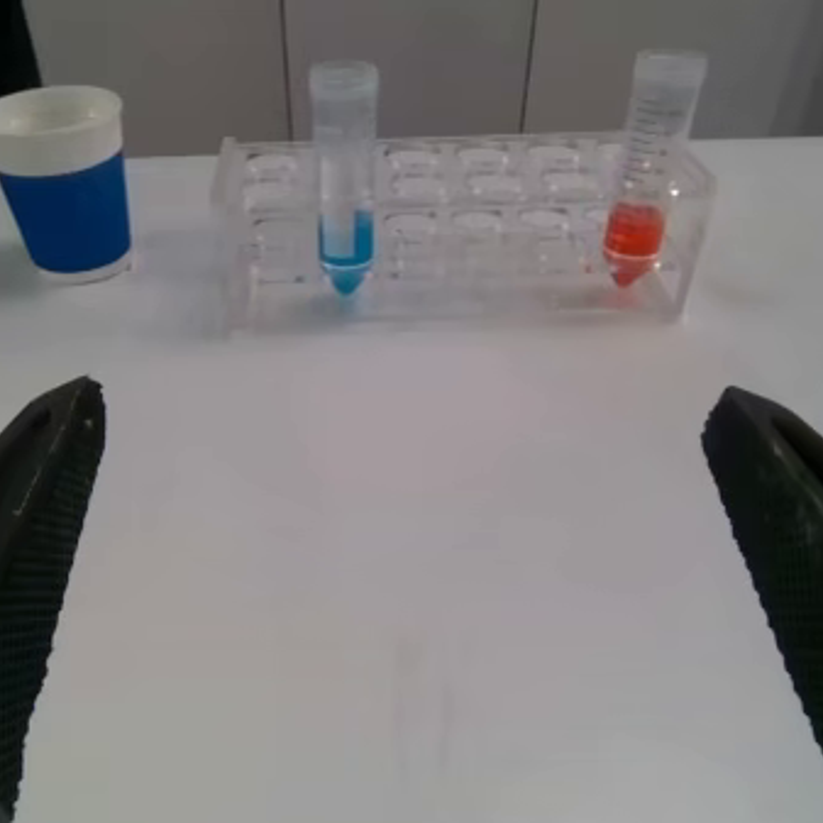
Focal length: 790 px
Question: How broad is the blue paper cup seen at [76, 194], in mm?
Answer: 62 millimeters

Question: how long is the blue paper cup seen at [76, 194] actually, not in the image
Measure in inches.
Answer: 4.2 inches

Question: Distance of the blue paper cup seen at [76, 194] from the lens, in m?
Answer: 0.421 meters

